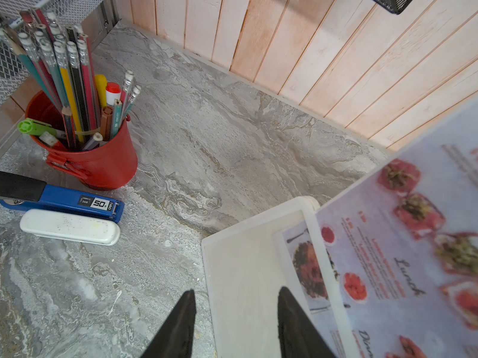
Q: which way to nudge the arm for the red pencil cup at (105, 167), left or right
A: left
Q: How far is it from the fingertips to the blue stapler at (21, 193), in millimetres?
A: ~299 millimetres
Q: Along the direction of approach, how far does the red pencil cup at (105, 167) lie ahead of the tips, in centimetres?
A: ~17.6 centimetres
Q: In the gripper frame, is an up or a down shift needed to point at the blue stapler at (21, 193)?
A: down
